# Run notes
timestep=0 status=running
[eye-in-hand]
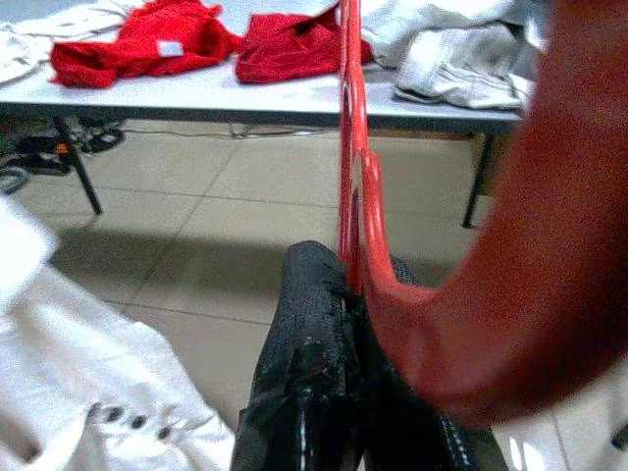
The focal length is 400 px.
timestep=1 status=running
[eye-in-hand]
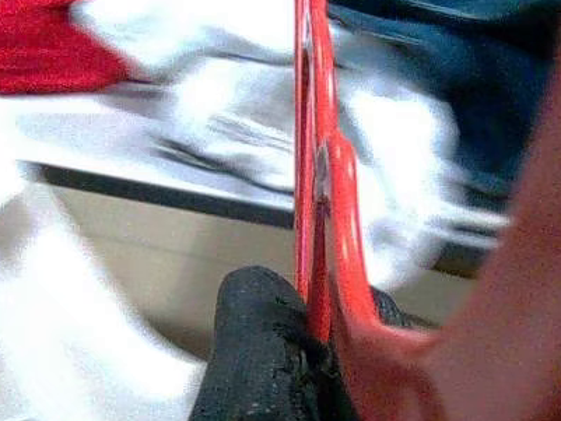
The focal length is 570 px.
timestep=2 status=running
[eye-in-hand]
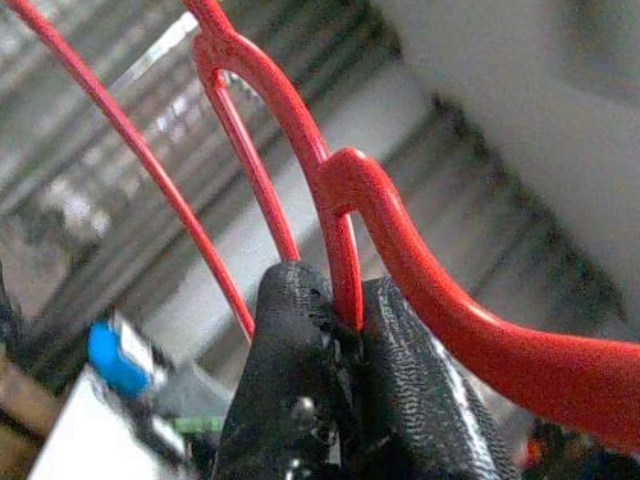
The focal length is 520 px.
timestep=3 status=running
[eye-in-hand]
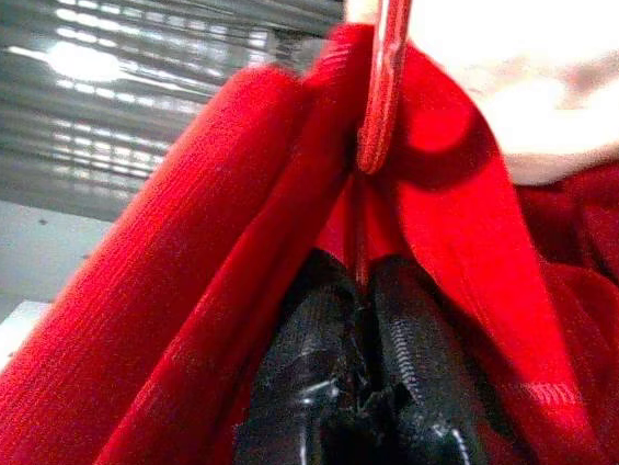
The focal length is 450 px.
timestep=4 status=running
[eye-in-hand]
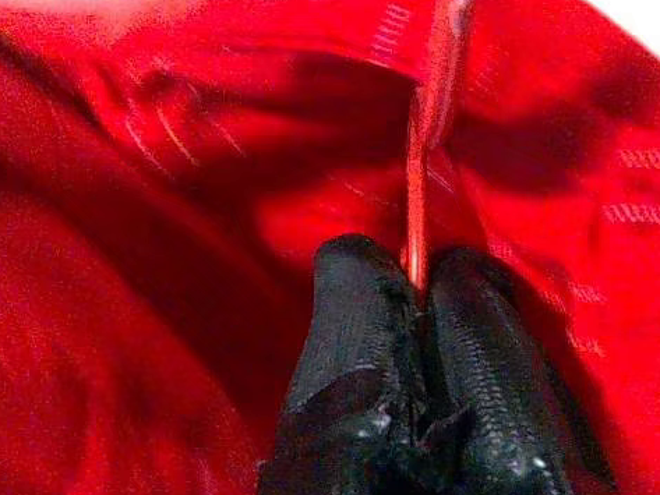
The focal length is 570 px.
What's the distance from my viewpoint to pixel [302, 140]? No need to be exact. 121 millimeters
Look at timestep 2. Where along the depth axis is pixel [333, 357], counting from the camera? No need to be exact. 68 millimeters
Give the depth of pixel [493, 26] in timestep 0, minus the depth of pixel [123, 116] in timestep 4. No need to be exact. 287 millimeters
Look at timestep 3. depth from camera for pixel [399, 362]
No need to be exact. 63 millimeters
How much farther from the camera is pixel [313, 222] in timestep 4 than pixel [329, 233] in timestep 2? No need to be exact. 53 millimeters
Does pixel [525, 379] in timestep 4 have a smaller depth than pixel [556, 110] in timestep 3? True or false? true
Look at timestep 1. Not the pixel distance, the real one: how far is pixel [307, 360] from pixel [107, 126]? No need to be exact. 373 millimeters
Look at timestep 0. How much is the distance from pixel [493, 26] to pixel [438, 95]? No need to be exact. 90 millimeters
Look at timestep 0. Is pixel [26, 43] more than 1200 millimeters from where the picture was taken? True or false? false
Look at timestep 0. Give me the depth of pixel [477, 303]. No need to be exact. 56 millimeters
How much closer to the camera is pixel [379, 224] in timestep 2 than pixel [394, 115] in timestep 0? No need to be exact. 351 millimeters
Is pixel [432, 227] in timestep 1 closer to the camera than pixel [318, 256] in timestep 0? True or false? false
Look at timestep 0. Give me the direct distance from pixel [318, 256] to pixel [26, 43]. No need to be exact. 693 millimeters
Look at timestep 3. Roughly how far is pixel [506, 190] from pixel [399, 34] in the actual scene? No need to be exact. 37 millimeters
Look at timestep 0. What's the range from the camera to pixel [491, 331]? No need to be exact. 53 millimeters
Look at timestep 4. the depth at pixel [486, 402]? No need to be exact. 62 millimeters
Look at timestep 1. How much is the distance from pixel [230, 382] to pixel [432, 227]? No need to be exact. 289 millimeters
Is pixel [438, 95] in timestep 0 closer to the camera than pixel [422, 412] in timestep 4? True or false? false
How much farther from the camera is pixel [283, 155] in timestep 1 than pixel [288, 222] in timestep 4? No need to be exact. 241 millimeters
